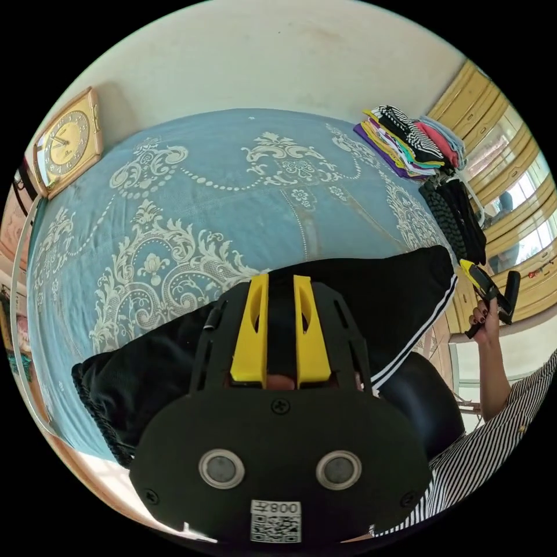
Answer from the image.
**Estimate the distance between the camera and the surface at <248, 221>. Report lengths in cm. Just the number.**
25.0

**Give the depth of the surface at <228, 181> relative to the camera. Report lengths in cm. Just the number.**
26.6

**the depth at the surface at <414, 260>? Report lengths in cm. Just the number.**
28.9

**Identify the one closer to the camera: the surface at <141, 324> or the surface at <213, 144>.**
surface at <141, 324>

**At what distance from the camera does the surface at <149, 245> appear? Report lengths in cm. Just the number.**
20.1

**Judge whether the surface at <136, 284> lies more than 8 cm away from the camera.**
yes

